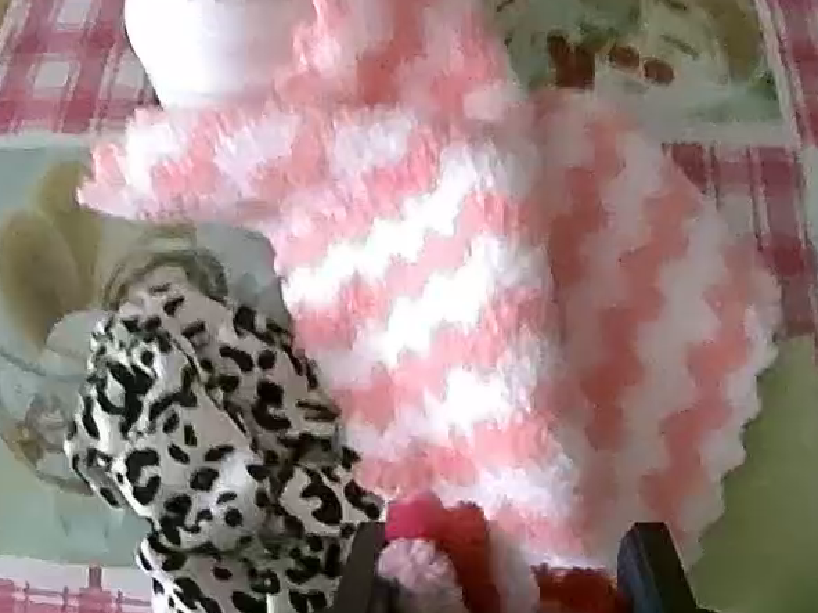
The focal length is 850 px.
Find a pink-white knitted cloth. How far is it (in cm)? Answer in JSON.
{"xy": [533, 325], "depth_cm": 13.9}
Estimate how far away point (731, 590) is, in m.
0.163
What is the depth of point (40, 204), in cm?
21.2
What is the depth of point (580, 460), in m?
0.142
